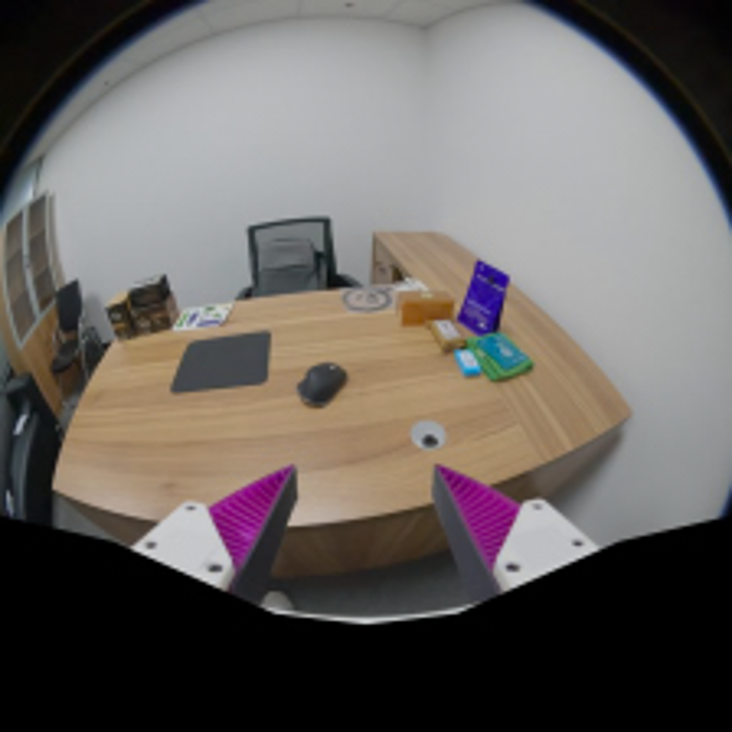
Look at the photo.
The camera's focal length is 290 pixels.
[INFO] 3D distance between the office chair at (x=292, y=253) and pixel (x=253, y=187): 86 centimetres
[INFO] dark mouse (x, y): (x=321, y=383)
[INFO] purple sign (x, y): (x=488, y=292)
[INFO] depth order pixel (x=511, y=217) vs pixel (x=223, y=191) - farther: pixel (x=223, y=191)
